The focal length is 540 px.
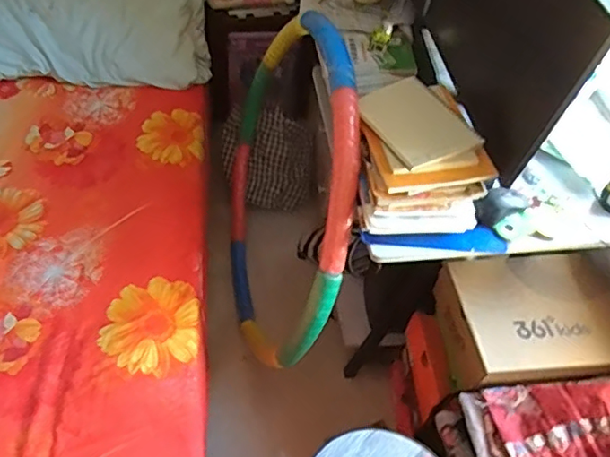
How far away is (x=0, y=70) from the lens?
5.245 feet

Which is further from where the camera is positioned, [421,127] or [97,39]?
[97,39]

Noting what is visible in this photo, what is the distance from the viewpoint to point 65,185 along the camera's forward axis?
4.486 ft

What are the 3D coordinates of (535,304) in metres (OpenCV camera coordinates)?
(0.451, 0.151, 1.156)

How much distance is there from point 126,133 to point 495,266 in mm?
1029

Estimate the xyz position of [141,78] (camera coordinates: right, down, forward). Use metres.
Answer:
(-0.517, -0.472, 1.630)

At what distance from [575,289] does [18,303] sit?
3.878 feet

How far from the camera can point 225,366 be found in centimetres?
164.4

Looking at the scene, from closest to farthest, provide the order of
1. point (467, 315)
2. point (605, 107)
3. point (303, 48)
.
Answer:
point (467, 315), point (605, 107), point (303, 48)

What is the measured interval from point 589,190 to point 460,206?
292 mm

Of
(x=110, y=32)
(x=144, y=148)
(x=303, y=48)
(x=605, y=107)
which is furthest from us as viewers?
(x=303, y=48)

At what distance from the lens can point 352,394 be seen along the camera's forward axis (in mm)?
1602

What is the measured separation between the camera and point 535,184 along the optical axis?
3.586 feet

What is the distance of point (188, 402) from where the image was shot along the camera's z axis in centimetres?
103.1

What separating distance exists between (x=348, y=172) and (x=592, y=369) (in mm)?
571

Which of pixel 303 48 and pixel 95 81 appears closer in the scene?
pixel 95 81

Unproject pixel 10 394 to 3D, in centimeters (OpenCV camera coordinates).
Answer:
(-57.4, 32.5, 98.7)

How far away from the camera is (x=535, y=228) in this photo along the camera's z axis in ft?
3.406

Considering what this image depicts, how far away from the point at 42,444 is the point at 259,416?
2.590ft

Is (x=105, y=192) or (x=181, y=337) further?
(x=105, y=192)

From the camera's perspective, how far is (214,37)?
1.929 meters

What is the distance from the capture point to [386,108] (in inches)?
41.15

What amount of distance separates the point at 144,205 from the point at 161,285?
239 mm
